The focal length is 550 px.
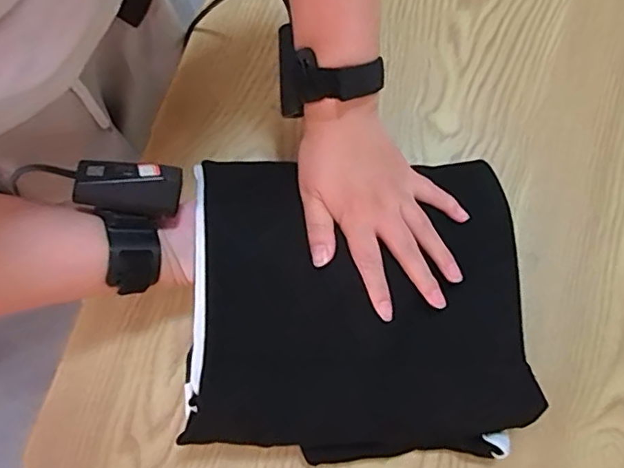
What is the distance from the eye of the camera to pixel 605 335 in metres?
0.459

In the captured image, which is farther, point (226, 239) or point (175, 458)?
point (175, 458)

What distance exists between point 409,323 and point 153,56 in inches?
14.82

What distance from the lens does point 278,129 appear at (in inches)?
20.69

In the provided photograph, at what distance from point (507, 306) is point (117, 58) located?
15.42 inches

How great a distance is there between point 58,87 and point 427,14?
352 mm

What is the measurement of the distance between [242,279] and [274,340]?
0.168 ft

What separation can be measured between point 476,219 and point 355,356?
14.1cm

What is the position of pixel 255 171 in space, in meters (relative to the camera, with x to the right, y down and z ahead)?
(-0.043, -0.048, 0.424)

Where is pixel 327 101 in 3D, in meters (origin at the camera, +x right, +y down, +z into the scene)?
(0.011, -0.091, 0.379)

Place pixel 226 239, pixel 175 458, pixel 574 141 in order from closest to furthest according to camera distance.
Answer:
pixel 226 239
pixel 175 458
pixel 574 141

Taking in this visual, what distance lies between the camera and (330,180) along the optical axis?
394 millimetres

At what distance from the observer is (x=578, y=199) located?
0.497m

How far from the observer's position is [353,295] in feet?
1.315

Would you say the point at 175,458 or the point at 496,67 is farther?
the point at 496,67

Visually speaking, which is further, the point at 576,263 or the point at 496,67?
the point at 496,67

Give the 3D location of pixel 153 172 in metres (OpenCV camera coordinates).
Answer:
(-0.110, -0.043, 0.391)

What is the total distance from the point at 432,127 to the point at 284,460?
0.325m

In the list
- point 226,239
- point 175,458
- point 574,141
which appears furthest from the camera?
point 574,141

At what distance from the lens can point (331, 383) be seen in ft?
1.314

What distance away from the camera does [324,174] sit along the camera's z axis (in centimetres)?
39.4

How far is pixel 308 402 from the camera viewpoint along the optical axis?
1.313 ft

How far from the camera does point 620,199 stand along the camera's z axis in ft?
1.628
